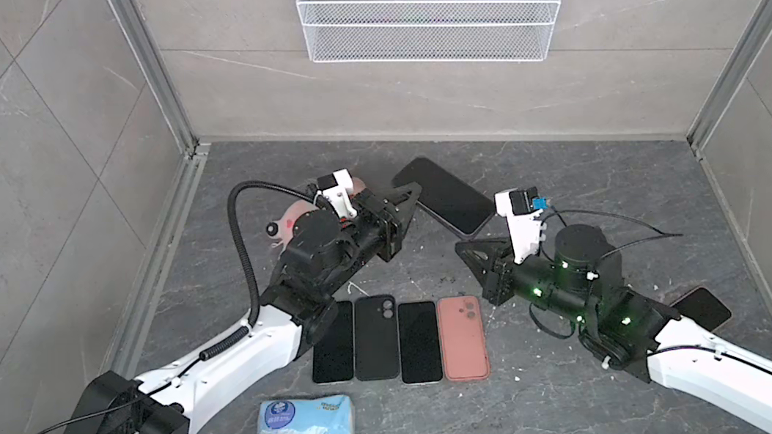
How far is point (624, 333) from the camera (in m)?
0.575
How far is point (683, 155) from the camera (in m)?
1.231
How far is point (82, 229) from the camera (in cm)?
86.8
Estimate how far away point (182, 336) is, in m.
0.930
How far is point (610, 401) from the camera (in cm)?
86.1
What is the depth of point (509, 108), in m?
1.207
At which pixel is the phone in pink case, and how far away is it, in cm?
(419, 351), 91.2 cm
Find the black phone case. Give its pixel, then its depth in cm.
(376, 317), 95.1 cm
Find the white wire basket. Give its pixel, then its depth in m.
(373, 12), 0.918 m
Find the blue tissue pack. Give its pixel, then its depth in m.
(333, 413), 0.794 m
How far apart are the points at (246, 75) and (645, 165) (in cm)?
89.4
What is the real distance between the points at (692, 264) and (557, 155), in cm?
35.4
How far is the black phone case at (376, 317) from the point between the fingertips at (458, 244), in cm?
28.3
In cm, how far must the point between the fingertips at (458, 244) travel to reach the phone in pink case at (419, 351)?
26.2
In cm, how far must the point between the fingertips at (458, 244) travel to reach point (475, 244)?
4.0
